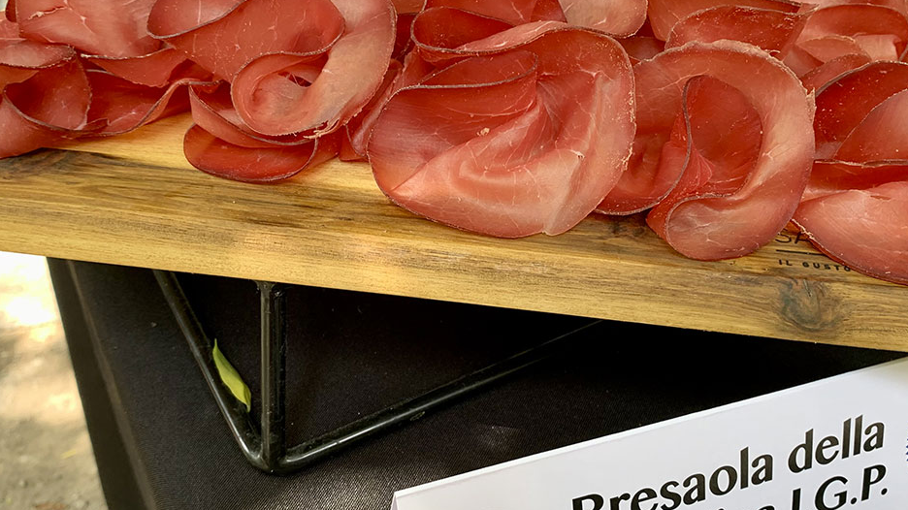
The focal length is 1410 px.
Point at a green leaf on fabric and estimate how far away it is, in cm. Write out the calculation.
Pixel: (231, 377)
Edge pixels: (213, 339), (248, 409)
Span in pixels = √((248 - 213)² + (409 - 339)²) = 78 px
Actual span ≈ 3.1 cm
Depth = focal length · actual span / span in pixels = 1410 · 3.1 / 78 = 56.0 cm
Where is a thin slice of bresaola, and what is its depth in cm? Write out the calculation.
Pixel: (509, 133)
Edge pixels: (376, 179), (632, 88)
Span in pixels = √((632 - 376)² + (179 - 88)²) = 272 px
Actual span ≈ 9.0 cm
Depth = focal length · actual span / span in pixels = 1410 · 9.0 / 272 = 46.7 cm
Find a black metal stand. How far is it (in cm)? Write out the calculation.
Pixel: (272, 386)
Edge pixels: (206, 379), (597, 323)
Span in pixels = √((597 - 206)² + (379 - 323)²) = 395 px
Actual span ≈ 15.4 cm
Depth = focal length · actual span / span in pixels = 1410 · 15.4 / 395 = 55.0 cm
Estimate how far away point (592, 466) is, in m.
0.464
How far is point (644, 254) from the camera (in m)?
0.458
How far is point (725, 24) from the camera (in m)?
0.482
